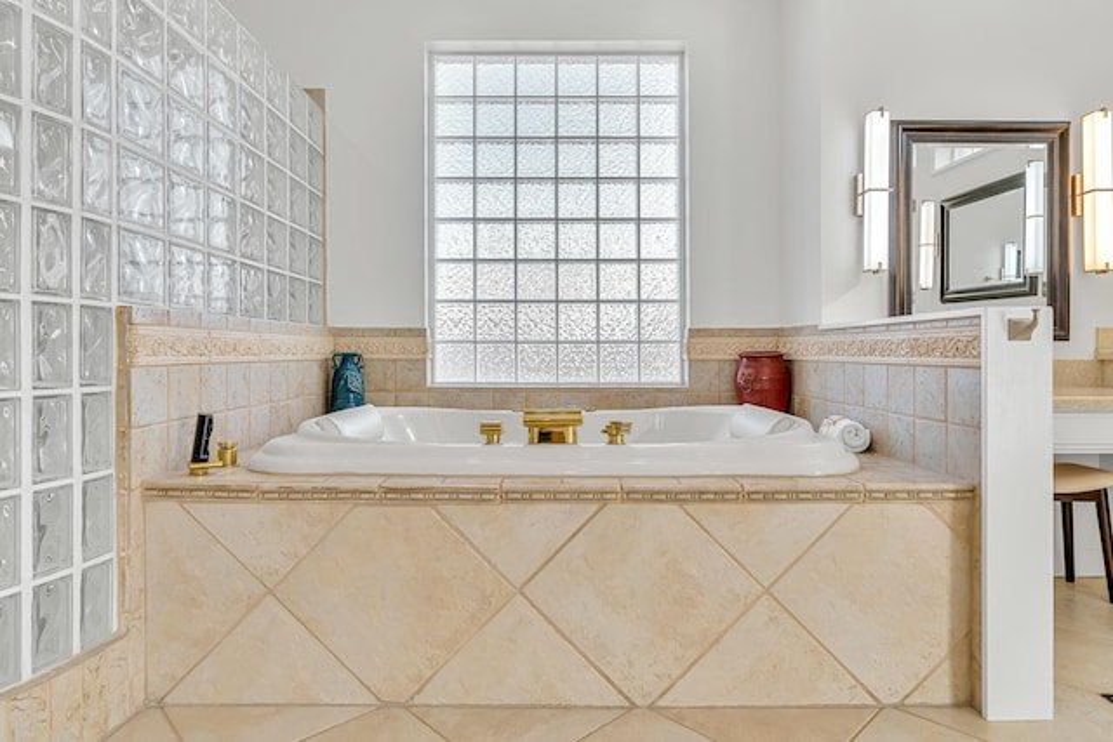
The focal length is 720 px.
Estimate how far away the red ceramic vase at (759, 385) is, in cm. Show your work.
Edge pixels: (773, 351), (773, 410)
Real size ~ 22.0 cm
Size in pixels = 410 - 351 = 59 px
Depth = focal length * real size / size in pixels = 720 * 22.0 / 59 = 268.5 cm
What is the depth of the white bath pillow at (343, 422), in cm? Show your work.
Edge pixels: (317, 430), (381, 416)
Real size ~ 21.3 cm
Size in pixels = sqrt((381 - 317)**2 + (430 - 416)**2) = 66 px
Depth = focal length * real size / size in pixels = 720 * 21.3 / 66 = 232.4 cm
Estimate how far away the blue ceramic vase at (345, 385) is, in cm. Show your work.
Edge pixels: (347, 351), (347, 409)
Real size ~ 21.4 cm
Size in pixels = 409 - 351 = 58 px
Depth = focal length * real size / size in pixels = 720 * 21.4 / 58 = 265.7 cm
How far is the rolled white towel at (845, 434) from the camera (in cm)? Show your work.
Edge pixels: (823, 418), (870, 446)
Real size ~ 15.2 cm
Size in pixels = sqrt((870 - 823)**2 + (446 - 418)**2) = 55 px
Depth = focal length * real size / size in pixels = 720 * 15.2 / 55 = 199.0 cm
